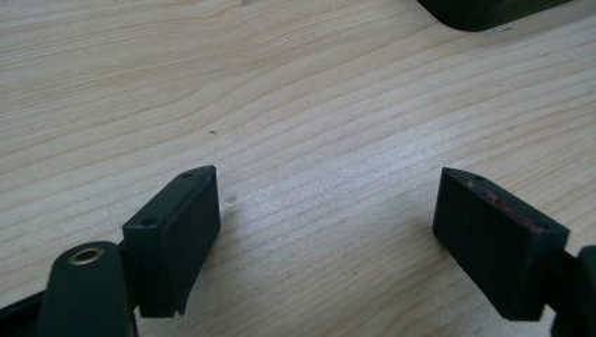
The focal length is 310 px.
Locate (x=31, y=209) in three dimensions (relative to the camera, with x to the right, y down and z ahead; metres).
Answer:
(-0.097, 0.015, 0.110)

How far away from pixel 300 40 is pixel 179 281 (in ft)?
0.419

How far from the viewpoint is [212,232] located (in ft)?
0.299

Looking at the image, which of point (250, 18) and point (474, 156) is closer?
point (474, 156)

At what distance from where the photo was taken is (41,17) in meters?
0.159

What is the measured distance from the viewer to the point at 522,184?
0.118 metres

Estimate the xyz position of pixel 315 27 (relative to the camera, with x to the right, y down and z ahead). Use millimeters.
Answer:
(9, -74, 158)

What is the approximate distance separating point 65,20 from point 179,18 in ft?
0.193

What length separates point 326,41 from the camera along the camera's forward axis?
0.153 m

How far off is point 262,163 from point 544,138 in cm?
11.9

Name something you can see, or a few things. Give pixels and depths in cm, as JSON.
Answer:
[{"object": "table", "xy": [295, 84], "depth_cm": 14.0}]

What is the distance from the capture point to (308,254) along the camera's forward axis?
0.344 feet

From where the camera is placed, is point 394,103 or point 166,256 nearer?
point 166,256

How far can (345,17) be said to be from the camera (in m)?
0.163

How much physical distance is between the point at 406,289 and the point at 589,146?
101 millimetres

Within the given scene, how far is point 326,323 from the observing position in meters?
0.095

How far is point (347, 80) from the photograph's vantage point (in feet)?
0.464

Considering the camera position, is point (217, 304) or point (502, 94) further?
point (502, 94)
